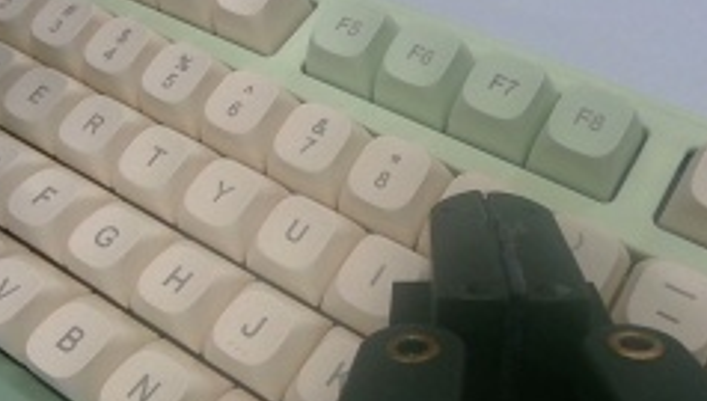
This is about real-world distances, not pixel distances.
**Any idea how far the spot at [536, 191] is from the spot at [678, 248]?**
2.9 centimeters

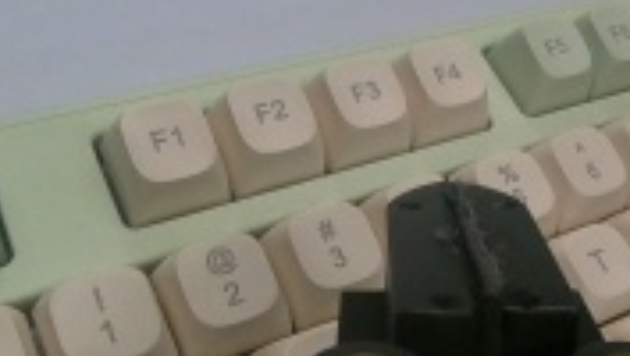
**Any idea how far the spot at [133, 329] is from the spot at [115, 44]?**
10.4 centimeters

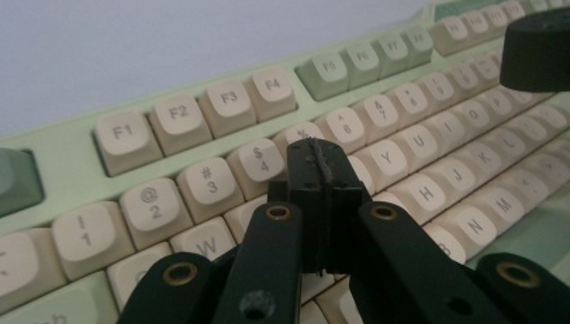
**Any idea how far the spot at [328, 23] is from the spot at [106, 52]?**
14.2 centimeters

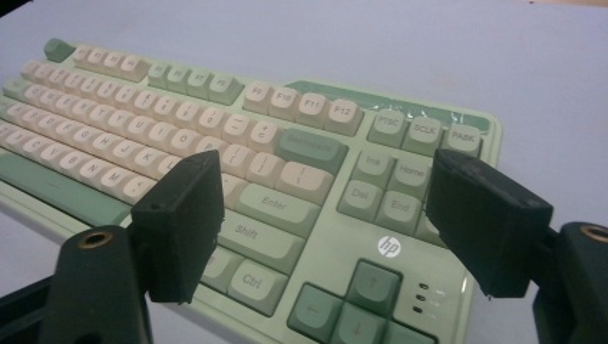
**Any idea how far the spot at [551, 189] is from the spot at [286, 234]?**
15.4 centimeters

